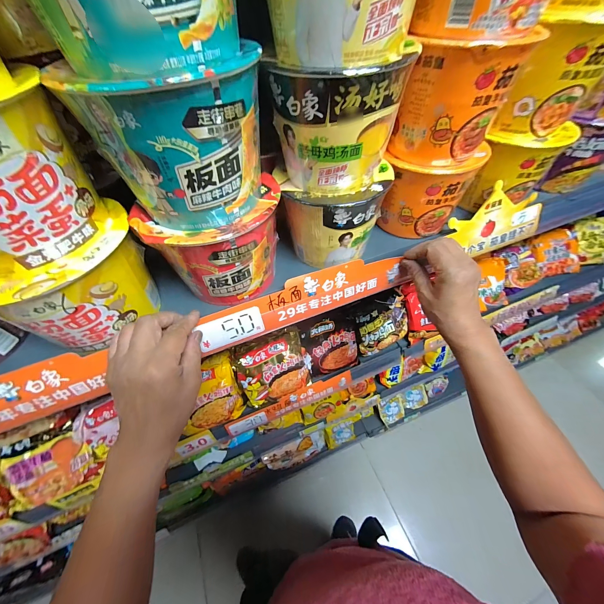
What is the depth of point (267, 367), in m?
0.55
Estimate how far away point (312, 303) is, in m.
0.34
